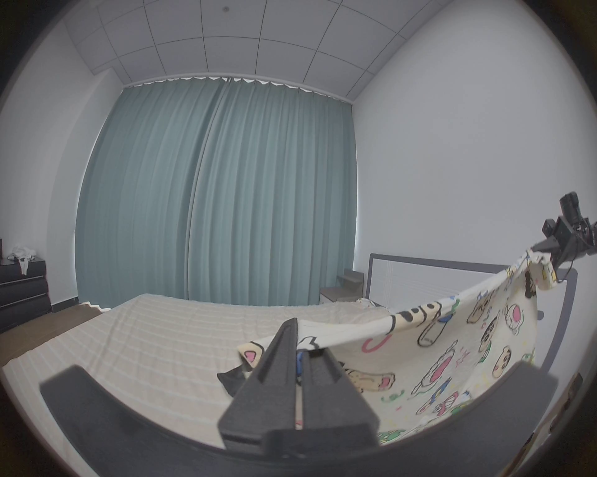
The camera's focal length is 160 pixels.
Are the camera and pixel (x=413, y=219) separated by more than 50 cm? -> Yes
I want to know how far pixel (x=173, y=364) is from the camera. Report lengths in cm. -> 41.8 cm
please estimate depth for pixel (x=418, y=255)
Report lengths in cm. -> 92.1 cm
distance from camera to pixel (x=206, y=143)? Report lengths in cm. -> 131.2 cm
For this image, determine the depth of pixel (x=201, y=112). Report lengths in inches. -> 50.8 in
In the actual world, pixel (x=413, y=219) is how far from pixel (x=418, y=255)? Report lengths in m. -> 0.257 m
